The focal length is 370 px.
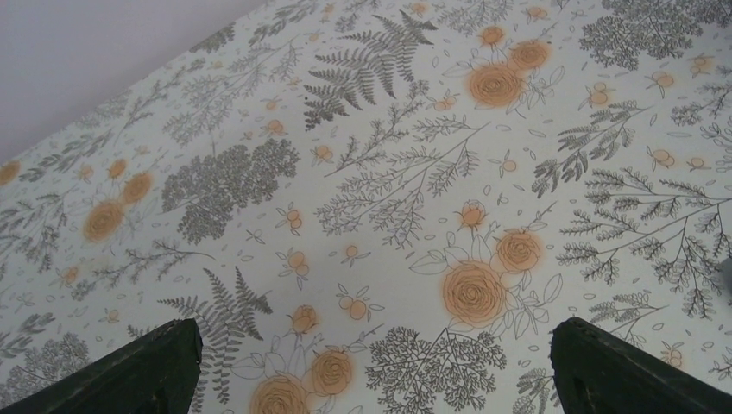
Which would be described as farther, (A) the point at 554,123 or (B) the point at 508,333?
(A) the point at 554,123

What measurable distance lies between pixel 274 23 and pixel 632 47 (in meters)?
0.337

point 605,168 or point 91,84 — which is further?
point 91,84

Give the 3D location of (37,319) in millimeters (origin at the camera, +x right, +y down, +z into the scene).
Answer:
(-273, 94, 306)

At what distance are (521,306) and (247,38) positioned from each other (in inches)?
14.66

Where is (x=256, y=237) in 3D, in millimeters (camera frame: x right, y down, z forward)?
(-87, 25, 294)

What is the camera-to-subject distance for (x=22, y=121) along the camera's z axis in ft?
1.287

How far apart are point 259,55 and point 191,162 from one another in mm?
133

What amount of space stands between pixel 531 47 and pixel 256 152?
25.3cm

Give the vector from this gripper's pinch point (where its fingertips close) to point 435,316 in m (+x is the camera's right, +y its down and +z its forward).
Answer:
(0.042, 0.037, 0.146)

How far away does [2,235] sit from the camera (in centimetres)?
35.5

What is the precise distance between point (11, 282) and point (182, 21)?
0.301 m

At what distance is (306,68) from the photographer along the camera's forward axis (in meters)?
0.361

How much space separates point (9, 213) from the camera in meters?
0.366

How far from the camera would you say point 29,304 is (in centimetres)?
31.4

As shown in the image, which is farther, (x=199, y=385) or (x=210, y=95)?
(x=210, y=95)

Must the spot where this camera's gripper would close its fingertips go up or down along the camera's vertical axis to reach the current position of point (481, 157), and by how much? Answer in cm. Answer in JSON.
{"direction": "up", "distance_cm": 7.1}

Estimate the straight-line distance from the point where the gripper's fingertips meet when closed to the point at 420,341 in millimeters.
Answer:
154

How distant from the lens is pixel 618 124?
0.269 m

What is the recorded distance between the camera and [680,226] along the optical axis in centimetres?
23.2

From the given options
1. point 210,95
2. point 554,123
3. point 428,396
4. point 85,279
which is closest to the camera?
point 428,396

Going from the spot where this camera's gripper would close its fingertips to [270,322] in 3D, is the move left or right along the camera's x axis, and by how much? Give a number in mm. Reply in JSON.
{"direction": "left", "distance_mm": 70}

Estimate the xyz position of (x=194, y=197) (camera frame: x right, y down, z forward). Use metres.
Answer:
(-0.151, -0.008, 0.325)

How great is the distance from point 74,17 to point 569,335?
1.535 feet

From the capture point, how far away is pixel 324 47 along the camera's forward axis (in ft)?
1.209

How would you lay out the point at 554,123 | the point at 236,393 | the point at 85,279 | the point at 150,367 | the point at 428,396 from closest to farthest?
the point at 150,367, the point at 428,396, the point at 236,393, the point at 554,123, the point at 85,279

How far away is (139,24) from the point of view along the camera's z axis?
38.3cm
